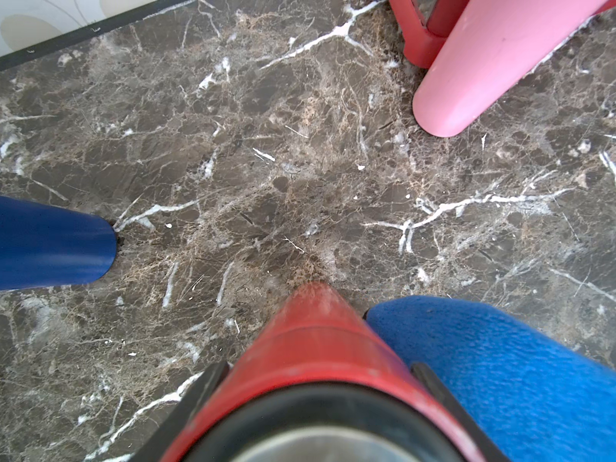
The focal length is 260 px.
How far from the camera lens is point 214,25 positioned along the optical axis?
0.294m

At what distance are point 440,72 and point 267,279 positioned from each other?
0.780 ft

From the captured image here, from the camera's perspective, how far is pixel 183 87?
28.7 centimetres

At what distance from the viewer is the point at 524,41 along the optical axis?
15.6 centimetres

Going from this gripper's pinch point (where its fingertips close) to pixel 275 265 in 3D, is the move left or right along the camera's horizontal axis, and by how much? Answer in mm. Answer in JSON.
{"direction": "left", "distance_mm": 36}

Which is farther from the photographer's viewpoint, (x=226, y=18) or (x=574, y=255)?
(x=226, y=18)

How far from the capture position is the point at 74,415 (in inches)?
10.02

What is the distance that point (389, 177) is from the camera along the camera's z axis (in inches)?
10.70

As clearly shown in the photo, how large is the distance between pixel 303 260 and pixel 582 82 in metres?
0.362

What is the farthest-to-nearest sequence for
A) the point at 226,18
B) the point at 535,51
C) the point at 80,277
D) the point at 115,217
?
the point at 226,18 → the point at 115,217 → the point at 80,277 → the point at 535,51

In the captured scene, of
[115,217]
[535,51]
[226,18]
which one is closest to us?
[535,51]

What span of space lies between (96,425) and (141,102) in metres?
0.306

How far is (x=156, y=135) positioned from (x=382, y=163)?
243 millimetres

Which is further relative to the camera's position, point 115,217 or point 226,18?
point 226,18

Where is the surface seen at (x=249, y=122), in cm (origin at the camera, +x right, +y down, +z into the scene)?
(-6.3, -10.9, 28.1)

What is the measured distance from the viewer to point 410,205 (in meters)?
0.268

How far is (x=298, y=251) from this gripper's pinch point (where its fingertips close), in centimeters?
17.3

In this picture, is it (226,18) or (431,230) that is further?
(226,18)

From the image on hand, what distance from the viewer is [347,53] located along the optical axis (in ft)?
0.943

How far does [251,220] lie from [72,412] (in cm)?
24.0

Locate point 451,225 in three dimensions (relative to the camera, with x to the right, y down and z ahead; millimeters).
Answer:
(150, -5, 265)

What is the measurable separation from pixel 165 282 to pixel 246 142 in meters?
0.158

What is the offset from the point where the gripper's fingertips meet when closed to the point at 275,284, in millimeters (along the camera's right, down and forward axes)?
(-36, 0, 167)

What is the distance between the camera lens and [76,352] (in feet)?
0.855

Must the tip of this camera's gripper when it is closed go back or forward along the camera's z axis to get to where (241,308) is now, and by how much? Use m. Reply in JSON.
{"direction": "forward", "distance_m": 0.166}

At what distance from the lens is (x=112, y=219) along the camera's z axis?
274 millimetres

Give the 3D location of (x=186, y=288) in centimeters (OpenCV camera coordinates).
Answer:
(-12.2, 5.4, 26.5)
